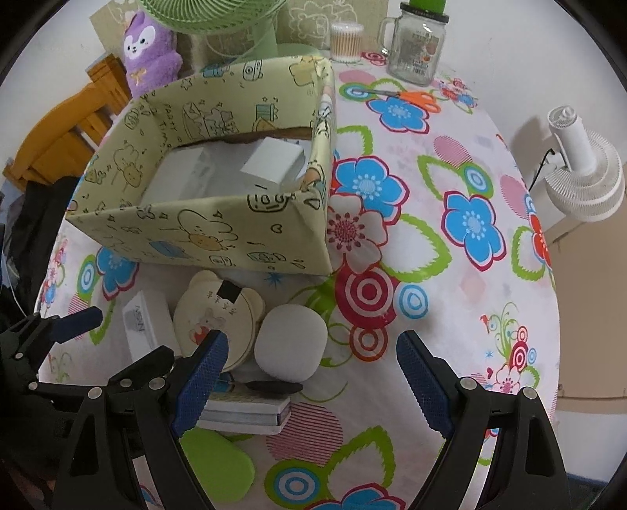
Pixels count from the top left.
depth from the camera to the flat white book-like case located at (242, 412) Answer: 11.9 centimetres
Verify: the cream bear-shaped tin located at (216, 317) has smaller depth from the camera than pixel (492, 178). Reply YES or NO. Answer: YES
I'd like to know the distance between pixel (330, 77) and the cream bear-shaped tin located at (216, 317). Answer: 19.2 centimetres
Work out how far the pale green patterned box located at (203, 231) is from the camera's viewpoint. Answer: 11.1 centimetres
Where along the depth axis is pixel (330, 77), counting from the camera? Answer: 12.6 centimetres
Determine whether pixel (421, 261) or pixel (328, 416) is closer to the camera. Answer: pixel (328, 416)
